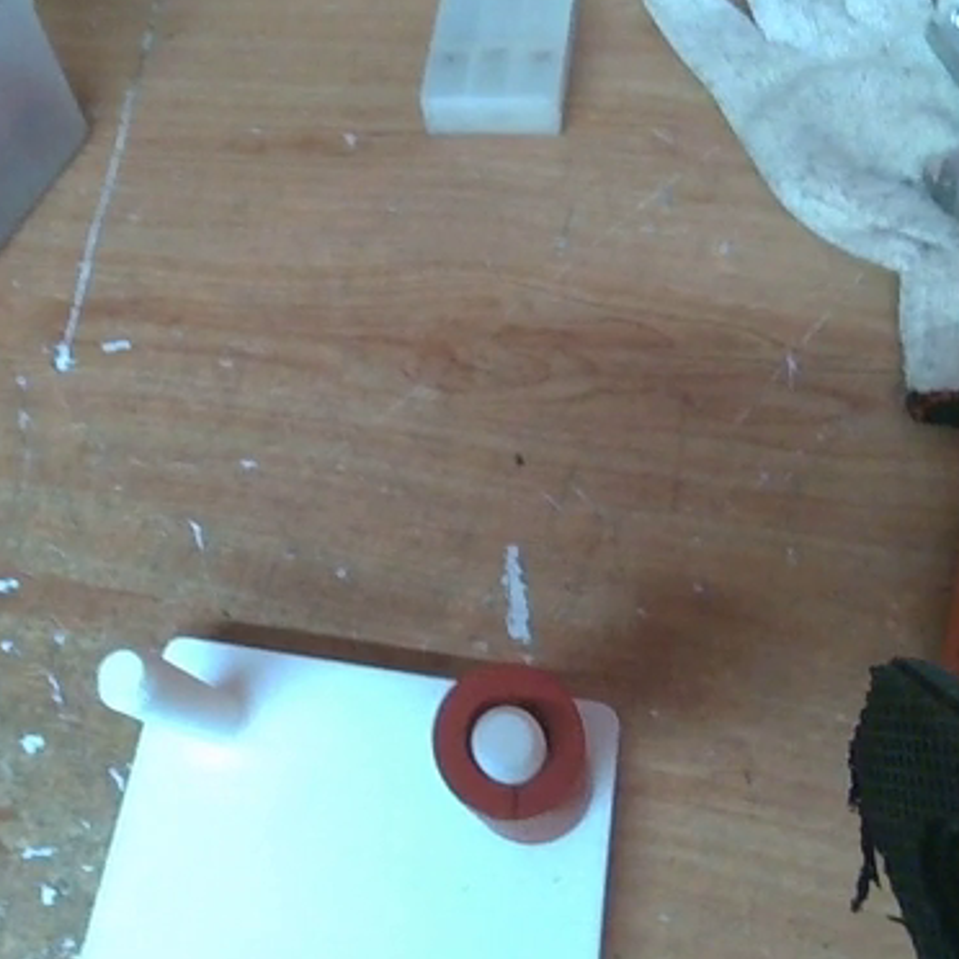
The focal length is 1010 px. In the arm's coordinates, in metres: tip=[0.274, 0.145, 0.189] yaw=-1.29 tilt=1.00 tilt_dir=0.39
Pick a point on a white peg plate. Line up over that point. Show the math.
White peg plate: at (333, 885)
Going straight down, the gripper lands at: (496, 828)
Error right in the picture: about -0.044 m
Error up in the picture: about -0.007 m
Picture right, in the arm's axes = (cos(yaw), sin(yaw)) = (cos(-1.29), sin(-1.29)) = (0.277, -0.961)
Picture up, in the arm's axes = (-sin(yaw), cos(yaw)) = (0.961, 0.277)
Move = error right * picture right + error up * picture up = -0.044 * (0.277, -0.961) + (-0.007) * (0.961, 0.277) = (-0.019, 0.040) m
New position = tip + move = (0.274, 0.145) + (-0.019, 0.040) = (0.255, 0.185) m
Distance to move = sqrt((-0.019)^2 + 0.040^2) = 0.044 m
Lined up already (within 0.02 m)? 0.044 >= 0.02, so no
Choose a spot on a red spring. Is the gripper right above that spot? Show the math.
Red spring: at (506, 754)
Going straight down, the gripper lands at: (496, 828)
Error right in the picture: about 0.003 m
Error up in the picture: about 0.012 m
Picture right, in the arm's axes = (cos(yaw), sin(yaw)) = (cos(-1.29), sin(-1.29)) = (0.277, -0.961)
Picture up, in the arm's axes = (-sin(yaw), cos(yaw)) = (0.961, 0.277)
Move = error right * picture right + error up * picture up = 0.003 * (0.277, -0.961) + 0.012 * (0.961, 0.277) = (0.012, 0.000) m
New position = tip + move = (0.274, 0.145) + (0.012, 0.000) = (0.286, 0.145) m
Distance to move = sqrt(0.012^2 + 0.000^2) = 0.012 m
Lined up (within 0.02 m)? 0.012 < 0.02, so yes
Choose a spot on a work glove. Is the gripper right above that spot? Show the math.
Work glove: at (900, 192)
Going straight down, the gripper lands at: (496, 828)
Error right in the picture: about 0.125 m
Error up in the picture: about 0.174 m
Picture right, in the arm's axes = (cos(yaw), sin(yaw)) = (cos(-1.29), sin(-1.29)) = (0.277, -0.961)
Picture up, in the arm's axes = (-sin(yaw), cos(yaw)) = (0.961, 0.277)
Move = error right * picture right + error up * picture up = 0.125 * (0.277, -0.961) + 0.174 * (0.961, 0.277) = (0.202, -0.072) m
New position = tip + move = (0.274, 0.145) + (0.202, -0.072) = (0.476, 0.073) m
Distance to move = sqrt(0.202^2 + (-0.072)^2) = 0.214 m
Lined up (within 0.02 m)? 0.214 >= 0.02, so no
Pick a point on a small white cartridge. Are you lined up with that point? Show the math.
Small white cartridge: at (498, 16)
Going straight down, the gripper lands at: (496, 828)
Error right in the picture: about 0.012 m
Error up in the picture: about 0.263 m
Picture right, in the arm's axes = (cos(yaw), sin(yaw)) = (cos(-1.29), sin(-1.29)) = (0.277, -0.961)
Picture up, in the arm's axes = (-sin(yaw), cos(yaw)) = (0.961, 0.277)
Move = error right * picture right + error up * picture up = 0.012 * (0.277, -0.961) + 0.263 * (0.961, 0.277) = (0.256, 0.061) m
New position = tip + move = (0.274, 0.145) + (0.256, 0.061) = (0.530, 0.206) m
Distance to move = sqrt(0.256^2 + 0.061^2) = 0.263 m
Lined up (within 0.02 m)? 0.263 >= 0.02, so no
